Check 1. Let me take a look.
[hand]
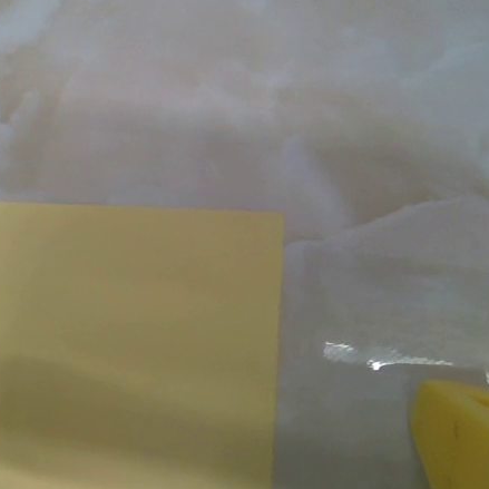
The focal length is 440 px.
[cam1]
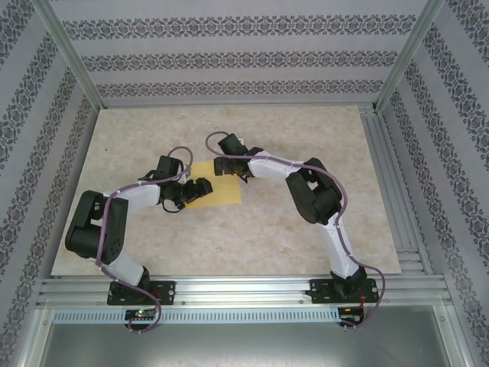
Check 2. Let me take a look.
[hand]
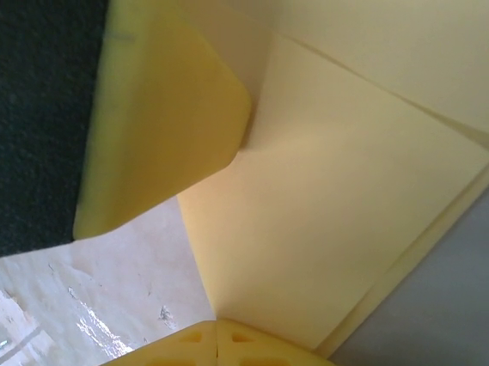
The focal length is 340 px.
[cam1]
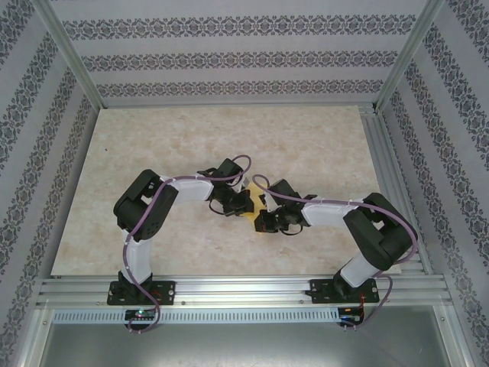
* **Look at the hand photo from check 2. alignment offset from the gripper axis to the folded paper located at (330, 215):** 2.2 cm to the right; 4.2 cm up
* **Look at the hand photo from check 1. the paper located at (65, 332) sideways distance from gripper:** 3.3 cm to the left
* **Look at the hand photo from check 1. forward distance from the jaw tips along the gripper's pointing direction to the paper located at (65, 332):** 1.8 cm
